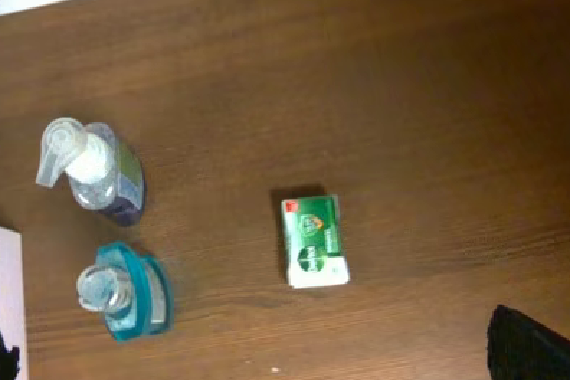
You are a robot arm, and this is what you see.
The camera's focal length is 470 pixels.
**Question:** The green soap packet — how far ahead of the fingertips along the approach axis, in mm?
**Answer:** 299 millimetres

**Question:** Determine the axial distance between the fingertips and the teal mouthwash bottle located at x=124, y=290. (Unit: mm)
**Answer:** 193 millimetres

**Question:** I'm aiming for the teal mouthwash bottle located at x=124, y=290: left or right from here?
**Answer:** left

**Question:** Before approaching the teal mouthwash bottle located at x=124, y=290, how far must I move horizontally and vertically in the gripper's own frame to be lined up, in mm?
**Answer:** left by 74 millimetres and down by 141 millimetres

